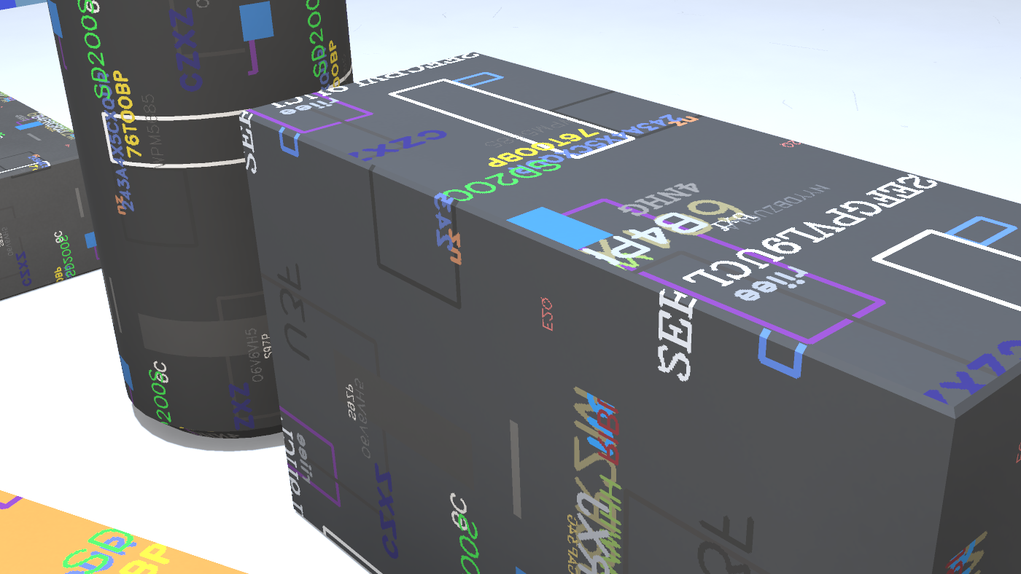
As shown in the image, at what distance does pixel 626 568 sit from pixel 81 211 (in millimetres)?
267

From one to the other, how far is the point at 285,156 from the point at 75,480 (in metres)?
0.115

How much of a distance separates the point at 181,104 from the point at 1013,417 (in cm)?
18.4

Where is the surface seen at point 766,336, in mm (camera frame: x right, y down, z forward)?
(31, 6, 144)

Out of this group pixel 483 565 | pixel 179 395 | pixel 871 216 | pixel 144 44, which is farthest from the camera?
pixel 179 395

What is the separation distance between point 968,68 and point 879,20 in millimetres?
99

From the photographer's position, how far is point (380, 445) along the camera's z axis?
231 mm

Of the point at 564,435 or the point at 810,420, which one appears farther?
the point at 564,435

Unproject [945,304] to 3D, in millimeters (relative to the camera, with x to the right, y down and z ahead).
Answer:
(54, 2, 149)

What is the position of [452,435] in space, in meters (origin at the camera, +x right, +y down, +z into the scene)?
(-0.010, 0.026, 0.208)

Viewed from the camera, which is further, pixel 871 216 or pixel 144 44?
pixel 144 44

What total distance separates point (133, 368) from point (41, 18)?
51.5 centimetres

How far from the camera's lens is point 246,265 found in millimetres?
276

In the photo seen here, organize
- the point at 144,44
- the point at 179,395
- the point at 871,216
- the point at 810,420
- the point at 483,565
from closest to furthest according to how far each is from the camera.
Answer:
the point at 810,420, the point at 871,216, the point at 483,565, the point at 144,44, the point at 179,395

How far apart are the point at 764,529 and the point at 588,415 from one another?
33 mm

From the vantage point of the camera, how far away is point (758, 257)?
16.3 centimetres

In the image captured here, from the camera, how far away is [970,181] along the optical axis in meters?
0.443

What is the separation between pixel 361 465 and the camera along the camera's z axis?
9.44 inches

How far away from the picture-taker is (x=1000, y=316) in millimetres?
146

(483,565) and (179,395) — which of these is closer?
(483,565)

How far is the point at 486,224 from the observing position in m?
0.181

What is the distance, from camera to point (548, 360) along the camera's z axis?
180 millimetres

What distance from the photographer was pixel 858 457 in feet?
0.456
